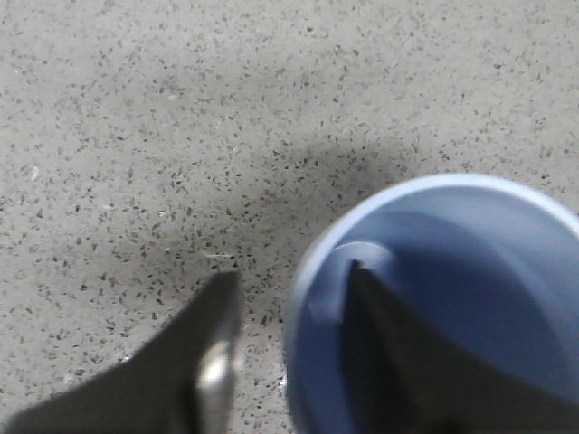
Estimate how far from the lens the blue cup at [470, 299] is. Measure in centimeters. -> The blue cup at [470, 299] sits 15.3cm from the camera.
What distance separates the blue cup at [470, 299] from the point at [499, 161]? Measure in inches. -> The blue cup at [470, 299] and the point at [499, 161] are 3.4in apart.
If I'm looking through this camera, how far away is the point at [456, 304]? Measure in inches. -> The point at [456, 304] appears at a camera distance of 6.4in.
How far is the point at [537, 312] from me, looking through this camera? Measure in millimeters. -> In this image, the depth of the point at [537, 312] is roughly 128mm.
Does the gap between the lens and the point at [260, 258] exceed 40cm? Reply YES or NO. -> NO
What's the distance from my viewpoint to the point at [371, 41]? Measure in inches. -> From where the picture was taken, the point at [371, 41] is about 8.4in away.
